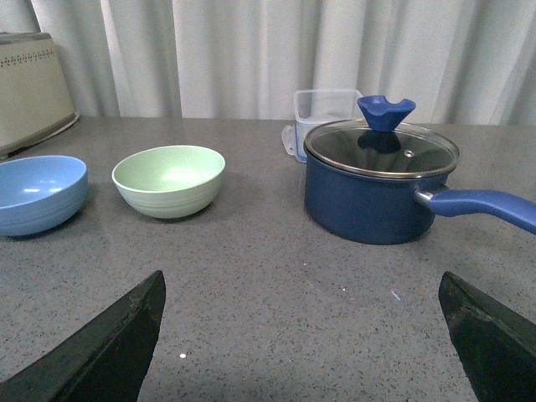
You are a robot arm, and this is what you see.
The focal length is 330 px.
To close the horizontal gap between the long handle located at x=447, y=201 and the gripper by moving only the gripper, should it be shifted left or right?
right

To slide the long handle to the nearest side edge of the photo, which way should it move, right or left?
right

